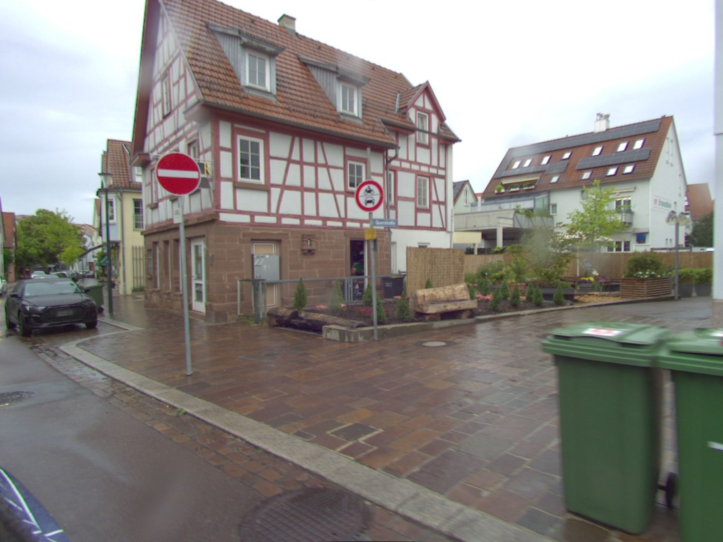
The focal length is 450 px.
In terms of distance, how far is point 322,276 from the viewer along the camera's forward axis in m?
14.3

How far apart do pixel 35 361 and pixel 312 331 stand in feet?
17.3

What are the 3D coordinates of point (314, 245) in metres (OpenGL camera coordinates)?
(-1.44, 0.76, -13.90)

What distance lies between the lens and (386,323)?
8607 millimetres

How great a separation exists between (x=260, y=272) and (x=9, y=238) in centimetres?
7942

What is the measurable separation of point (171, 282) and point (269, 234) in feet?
15.6

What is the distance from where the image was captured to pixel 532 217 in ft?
130

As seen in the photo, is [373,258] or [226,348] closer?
[226,348]

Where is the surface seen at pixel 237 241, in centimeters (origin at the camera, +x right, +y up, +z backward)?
(-339, 78, -1244)

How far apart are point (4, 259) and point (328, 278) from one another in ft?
234

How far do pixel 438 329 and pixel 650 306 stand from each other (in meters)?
8.39

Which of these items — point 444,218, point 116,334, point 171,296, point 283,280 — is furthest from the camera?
point 444,218

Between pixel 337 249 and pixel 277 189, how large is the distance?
2735 millimetres

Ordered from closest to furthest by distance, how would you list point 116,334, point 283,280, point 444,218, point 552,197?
point 116,334
point 283,280
point 444,218
point 552,197

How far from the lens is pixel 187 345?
14105 millimetres

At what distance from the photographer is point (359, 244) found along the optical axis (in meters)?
16.5

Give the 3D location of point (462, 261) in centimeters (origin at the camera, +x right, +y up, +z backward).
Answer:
(387, 34, -1713)

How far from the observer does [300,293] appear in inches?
541

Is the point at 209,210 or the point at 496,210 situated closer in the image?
the point at 209,210

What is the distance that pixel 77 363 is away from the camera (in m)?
8.31

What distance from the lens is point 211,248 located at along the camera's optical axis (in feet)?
40.1

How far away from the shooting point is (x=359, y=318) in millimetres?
9784

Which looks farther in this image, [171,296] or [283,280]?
[171,296]
